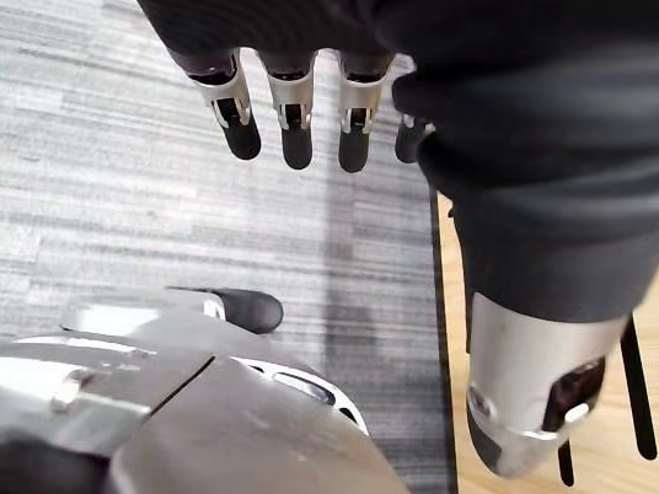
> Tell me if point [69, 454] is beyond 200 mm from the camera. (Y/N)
N
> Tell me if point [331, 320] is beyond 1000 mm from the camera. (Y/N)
N
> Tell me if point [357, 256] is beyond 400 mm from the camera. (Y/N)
Y
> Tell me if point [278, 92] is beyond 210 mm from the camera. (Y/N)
N
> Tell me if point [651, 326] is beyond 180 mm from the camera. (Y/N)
Y
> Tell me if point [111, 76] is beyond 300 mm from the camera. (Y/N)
Y
